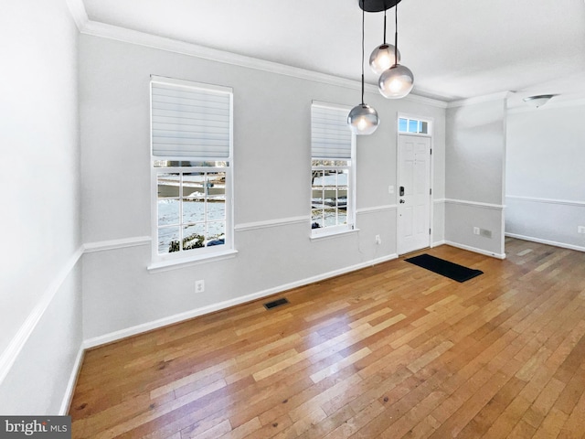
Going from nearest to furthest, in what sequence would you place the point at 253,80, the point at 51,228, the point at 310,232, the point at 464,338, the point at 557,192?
1. the point at 51,228
2. the point at 464,338
3. the point at 253,80
4. the point at 310,232
5. the point at 557,192

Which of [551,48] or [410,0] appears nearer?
[410,0]

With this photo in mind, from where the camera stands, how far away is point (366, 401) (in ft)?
5.82

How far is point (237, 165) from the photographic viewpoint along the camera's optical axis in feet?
9.59

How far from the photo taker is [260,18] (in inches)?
86.2

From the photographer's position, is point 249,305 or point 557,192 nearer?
point 249,305

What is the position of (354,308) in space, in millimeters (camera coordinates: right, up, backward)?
(663, -958, -2965)

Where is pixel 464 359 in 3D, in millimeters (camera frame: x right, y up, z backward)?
(1349, -1098, -2158)

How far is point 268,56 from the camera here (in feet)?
9.41

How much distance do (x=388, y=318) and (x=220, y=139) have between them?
2491 mm

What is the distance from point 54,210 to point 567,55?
469 cm

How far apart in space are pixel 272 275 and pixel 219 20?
2528 millimetres

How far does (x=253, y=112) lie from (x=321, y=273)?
216 centimetres

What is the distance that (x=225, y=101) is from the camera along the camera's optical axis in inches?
112

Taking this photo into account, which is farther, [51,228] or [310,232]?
[310,232]

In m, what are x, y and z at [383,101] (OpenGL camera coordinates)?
(1.35, 1.76, -4.09)

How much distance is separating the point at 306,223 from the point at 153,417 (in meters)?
2.39

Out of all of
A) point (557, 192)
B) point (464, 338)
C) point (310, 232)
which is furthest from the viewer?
point (557, 192)

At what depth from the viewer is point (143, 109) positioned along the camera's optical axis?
2.41 metres

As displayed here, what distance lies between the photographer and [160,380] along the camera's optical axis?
6.49 feet

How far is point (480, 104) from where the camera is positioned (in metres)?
4.59

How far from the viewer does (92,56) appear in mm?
2197

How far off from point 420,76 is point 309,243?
2.59 meters
